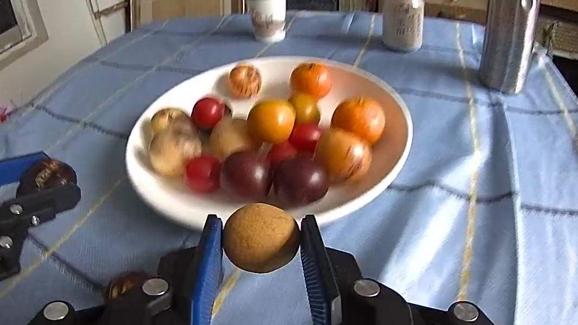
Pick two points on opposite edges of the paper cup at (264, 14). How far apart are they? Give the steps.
Actual span ≈ 6.0 cm
Opposite edges: (249, 14), (285, 14)
Span in pixels = 285 − 249 = 36 px
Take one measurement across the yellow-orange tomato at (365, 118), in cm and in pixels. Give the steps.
Actual span ≈ 4.3 cm
Opposite edges: (338, 105), (384, 128)
Span in pixels = √((384 − 338)² + (128 − 105)²) = 51 px
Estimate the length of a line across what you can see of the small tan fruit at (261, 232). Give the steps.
Actual span ≈ 2.5 cm
Opposite edges: (261, 203), (261, 272)
Span in pixels = 272 − 203 = 69 px
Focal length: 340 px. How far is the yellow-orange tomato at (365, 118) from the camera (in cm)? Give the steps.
Distance = focal length × actual span / span in pixels = 340 × 4.3 / 51 = 28.7 cm
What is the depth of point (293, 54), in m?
0.498
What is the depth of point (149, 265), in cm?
22.5
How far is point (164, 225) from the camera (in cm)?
25.5
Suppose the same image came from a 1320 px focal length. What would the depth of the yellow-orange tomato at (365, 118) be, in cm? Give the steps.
Distance = focal length × actual span / span in pixels = 1320 × 4.3 / 51 = 111.3 cm
